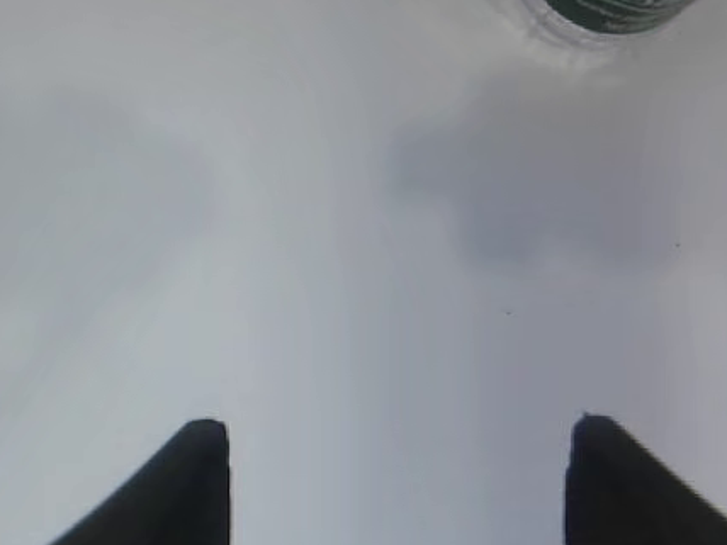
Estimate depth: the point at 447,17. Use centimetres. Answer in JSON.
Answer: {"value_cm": 27.4}
